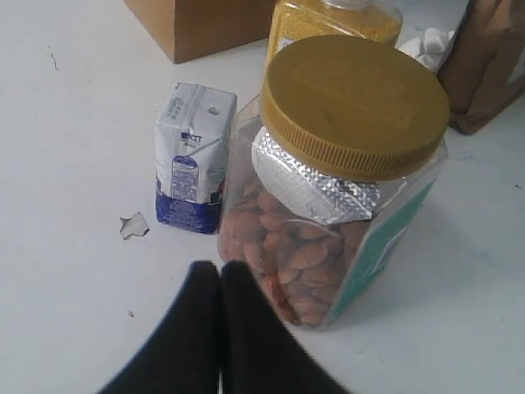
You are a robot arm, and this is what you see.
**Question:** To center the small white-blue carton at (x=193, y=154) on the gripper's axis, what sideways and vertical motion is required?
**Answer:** left by 1.3 cm, down by 4.1 cm

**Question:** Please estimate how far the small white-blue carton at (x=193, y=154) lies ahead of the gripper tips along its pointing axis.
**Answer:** 20.6 cm

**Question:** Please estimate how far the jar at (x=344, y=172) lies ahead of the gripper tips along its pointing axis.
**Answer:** 12.6 cm

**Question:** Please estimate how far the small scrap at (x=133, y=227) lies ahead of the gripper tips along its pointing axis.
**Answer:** 24.0 cm

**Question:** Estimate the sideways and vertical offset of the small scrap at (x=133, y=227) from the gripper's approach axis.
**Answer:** left by 5.9 cm, down by 10.9 cm

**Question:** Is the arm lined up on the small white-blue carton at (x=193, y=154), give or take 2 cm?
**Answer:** no

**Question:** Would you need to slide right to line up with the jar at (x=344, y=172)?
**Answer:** yes

